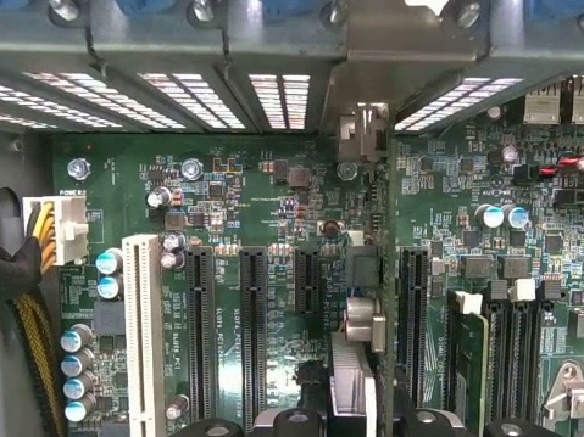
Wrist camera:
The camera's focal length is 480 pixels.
* **viewer distance to pixel <272, 71>:** 87 mm
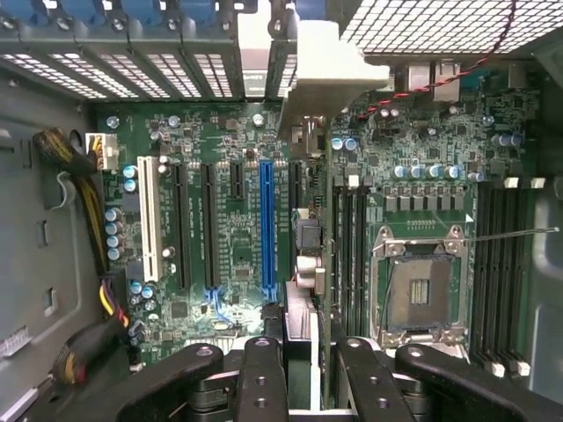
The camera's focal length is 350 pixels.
* **viewer distance to pixel <452, 33>:** 182 mm
